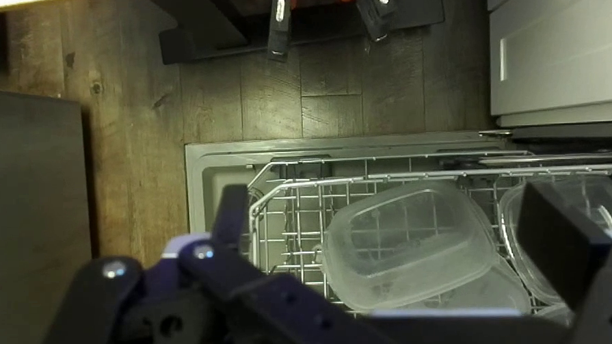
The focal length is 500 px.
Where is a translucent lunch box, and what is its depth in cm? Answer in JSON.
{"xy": [404, 251], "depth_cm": 62.4}
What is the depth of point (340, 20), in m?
1.195
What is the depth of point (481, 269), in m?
0.610
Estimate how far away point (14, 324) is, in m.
0.942
